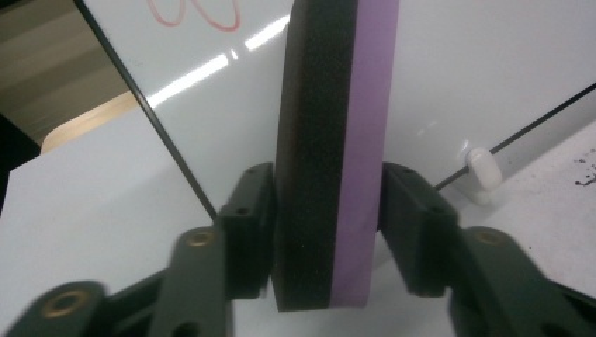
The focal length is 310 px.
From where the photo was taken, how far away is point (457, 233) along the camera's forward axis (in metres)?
0.070

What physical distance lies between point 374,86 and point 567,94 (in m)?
0.147

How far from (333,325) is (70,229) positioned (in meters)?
0.220

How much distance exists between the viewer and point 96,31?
0.123 meters

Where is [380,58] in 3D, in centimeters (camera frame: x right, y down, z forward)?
(2.2, -3.0, 8.2)

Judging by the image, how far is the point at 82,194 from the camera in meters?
0.263

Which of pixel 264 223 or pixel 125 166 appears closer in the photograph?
pixel 264 223

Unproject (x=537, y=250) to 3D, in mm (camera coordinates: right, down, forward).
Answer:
(116, 40, 147)

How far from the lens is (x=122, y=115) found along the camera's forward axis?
325 millimetres

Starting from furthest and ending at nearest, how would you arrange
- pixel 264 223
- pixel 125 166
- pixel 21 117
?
1. pixel 21 117
2. pixel 125 166
3. pixel 264 223

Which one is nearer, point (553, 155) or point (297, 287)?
point (297, 287)

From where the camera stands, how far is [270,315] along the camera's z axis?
0.161m

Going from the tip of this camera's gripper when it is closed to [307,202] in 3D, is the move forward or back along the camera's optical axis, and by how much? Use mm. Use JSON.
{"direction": "back", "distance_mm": 30}

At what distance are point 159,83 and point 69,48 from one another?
130.8 centimetres

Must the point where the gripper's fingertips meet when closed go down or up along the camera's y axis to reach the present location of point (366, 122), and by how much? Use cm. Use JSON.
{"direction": "up", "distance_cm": 2.0}

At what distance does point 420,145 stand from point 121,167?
250mm

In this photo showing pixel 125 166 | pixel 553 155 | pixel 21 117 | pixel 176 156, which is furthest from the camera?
pixel 21 117

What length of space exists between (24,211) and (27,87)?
117.5 cm

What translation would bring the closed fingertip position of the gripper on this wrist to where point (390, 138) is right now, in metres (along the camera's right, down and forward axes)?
(0.034, -0.022, 0.031)

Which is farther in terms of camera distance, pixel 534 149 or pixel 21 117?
pixel 21 117

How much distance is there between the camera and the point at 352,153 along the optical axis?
8.3 centimetres

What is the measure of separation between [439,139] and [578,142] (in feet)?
0.318

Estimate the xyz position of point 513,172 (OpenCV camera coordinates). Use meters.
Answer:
(0.124, 0.002, 0.175)

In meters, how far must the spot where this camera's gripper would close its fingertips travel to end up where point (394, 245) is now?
0.034

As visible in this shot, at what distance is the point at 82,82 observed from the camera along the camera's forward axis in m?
1.186

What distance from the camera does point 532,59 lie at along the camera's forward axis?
0.155 meters

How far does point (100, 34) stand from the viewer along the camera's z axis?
4.83 inches
